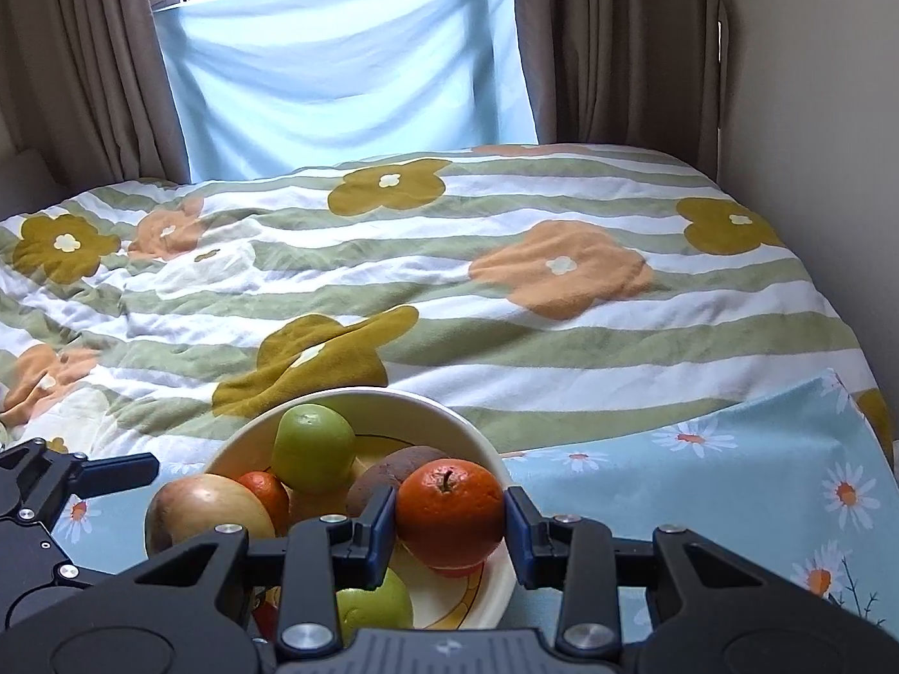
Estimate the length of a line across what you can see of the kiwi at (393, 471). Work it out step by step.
Real size ≈ 5.6 cm
Endpoints: (346, 503), (432, 447)
Apparent size = √((432 - 346)² + (503 - 447)²) = 103 px
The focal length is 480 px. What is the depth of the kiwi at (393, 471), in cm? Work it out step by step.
Distance = focal length × real size / apparent size = 480 × 5.6 / 103 = 26.1 cm
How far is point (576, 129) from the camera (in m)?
1.211
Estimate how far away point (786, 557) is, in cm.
21.8
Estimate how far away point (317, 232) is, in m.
0.894
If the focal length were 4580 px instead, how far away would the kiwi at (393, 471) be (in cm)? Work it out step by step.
Distance = focal length × real size / apparent size = 4580 × 5.6 / 103 = 249.0 cm
